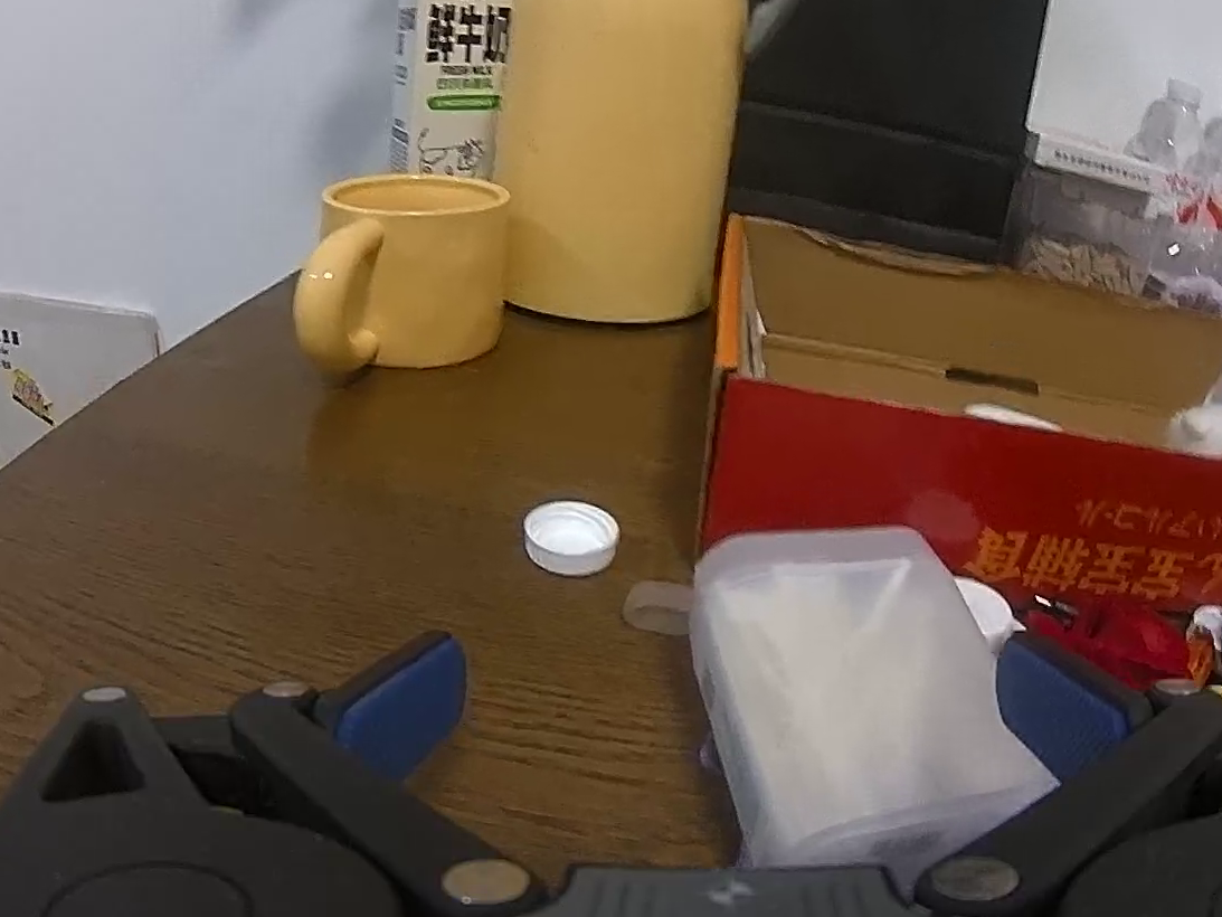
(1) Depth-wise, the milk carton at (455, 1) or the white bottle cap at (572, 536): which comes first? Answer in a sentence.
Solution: Checking the milk carton at (455, 1) against the white bottle cap at (572, 536), the one with less depth is the white bottle cap.
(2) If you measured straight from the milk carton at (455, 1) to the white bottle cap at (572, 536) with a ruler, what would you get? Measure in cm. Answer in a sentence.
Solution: The actual distance between the milk carton at (455, 1) and the white bottle cap at (572, 536) is close to 40.0 cm.
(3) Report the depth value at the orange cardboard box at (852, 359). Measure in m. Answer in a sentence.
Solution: Relative to the camera, the orange cardboard box at (852, 359) sits at a depth of 0.469 m.
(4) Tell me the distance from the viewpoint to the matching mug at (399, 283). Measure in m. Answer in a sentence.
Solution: From the viewpoint of this photo, the matching mug at (399, 283) is 0.357 m away.
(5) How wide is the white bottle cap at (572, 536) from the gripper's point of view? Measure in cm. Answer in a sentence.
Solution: The white bottle cap at (572, 536) is approximately 3.0 cm in width.
